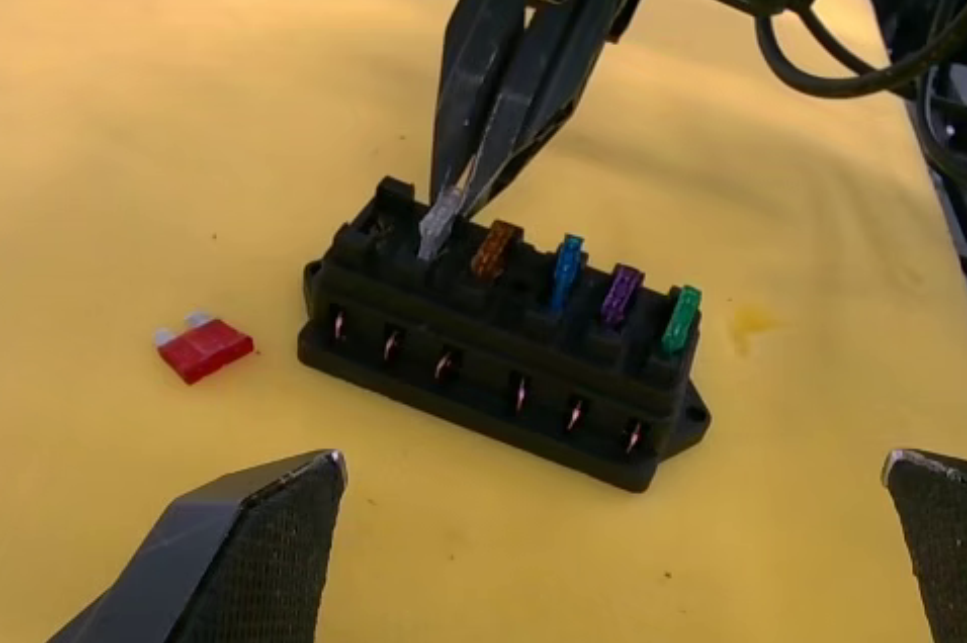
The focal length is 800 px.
For the red small fuse @ 209,344, the width is 2 cm.
In this image, the depth of the red small fuse @ 209,344 is roughly 20 cm.
